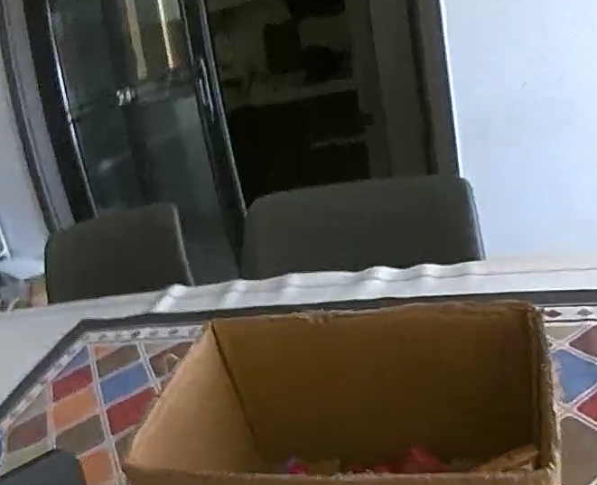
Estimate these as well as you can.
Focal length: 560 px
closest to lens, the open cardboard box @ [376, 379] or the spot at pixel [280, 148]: The open cardboard box @ [376, 379]
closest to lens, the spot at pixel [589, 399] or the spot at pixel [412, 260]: The spot at pixel [589, 399]
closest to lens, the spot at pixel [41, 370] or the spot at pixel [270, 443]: The spot at pixel [270, 443]
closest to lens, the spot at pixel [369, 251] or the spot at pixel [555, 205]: The spot at pixel [369, 251]
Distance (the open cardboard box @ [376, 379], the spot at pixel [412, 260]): 0.44 metres
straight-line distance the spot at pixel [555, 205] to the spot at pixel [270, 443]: 1.22 metres
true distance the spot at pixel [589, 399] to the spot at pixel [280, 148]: 3.40 metres
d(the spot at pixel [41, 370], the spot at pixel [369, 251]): 0.54 metres
